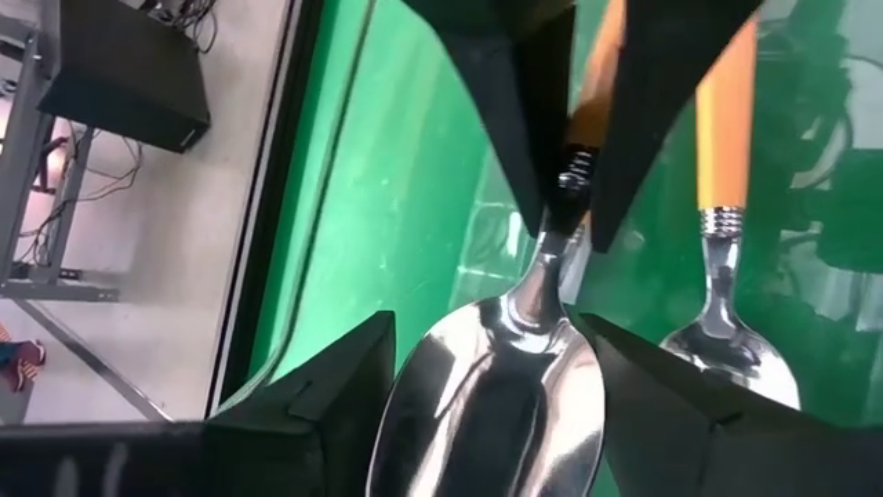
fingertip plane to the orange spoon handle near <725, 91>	0.06 m
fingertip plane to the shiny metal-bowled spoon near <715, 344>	0.03 m
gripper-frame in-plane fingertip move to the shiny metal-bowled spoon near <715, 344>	0.08 m right, then 0.02 m down
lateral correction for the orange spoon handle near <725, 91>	Right
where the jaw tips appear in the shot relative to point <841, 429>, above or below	Above
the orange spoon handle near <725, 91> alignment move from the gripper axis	0.08 m right, then 0.06 m up
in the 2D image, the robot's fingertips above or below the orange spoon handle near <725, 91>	Below
